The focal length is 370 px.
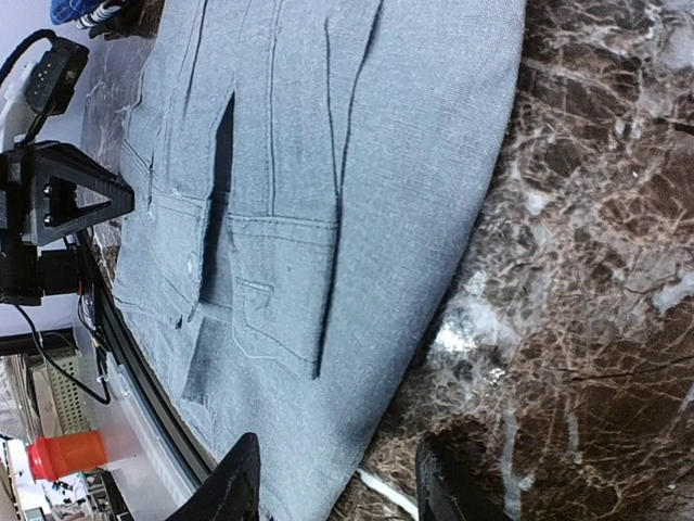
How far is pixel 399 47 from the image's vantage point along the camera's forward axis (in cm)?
8.7

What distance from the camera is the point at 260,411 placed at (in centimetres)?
14.0

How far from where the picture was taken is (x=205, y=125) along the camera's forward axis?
15.6cm

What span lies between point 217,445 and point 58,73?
25.1 centimetres

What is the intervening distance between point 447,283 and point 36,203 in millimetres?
257

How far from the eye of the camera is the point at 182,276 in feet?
0.572

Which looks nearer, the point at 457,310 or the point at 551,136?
the point at 551,136

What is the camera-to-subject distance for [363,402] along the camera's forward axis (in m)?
0.104

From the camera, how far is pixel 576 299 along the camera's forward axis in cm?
6.9

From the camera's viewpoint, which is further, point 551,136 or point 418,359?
point 418,359

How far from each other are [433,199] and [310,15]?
0.080 m

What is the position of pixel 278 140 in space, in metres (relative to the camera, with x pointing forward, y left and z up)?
(0.122, 0.020, 0.041)

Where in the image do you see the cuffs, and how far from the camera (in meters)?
(272, 287), 0.126 meters

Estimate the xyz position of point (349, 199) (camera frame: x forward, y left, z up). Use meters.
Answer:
(0.101, -0.003, 0.017)

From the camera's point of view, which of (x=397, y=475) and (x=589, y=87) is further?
(x=397, y=475)

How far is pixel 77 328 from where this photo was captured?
578mm

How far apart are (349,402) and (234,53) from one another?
5.74 inches

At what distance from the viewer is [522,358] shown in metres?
0.078
